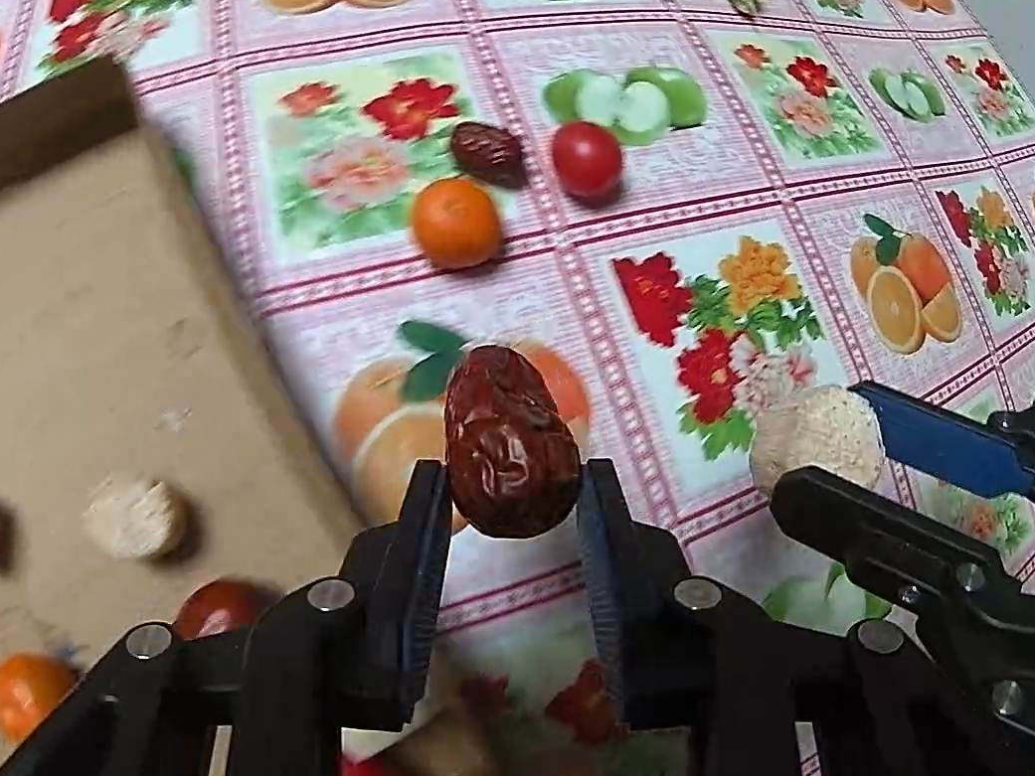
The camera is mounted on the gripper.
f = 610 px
Input: With the gripper camera view in mind, would the tomato at column 589, row 160 be narrower than 1.2 centimetres? Format: JSON
Output: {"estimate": false}
Input: The orange fruit at column 455, row 227 narrower than 2 centimetres? Format: JSON
Output: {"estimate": false}
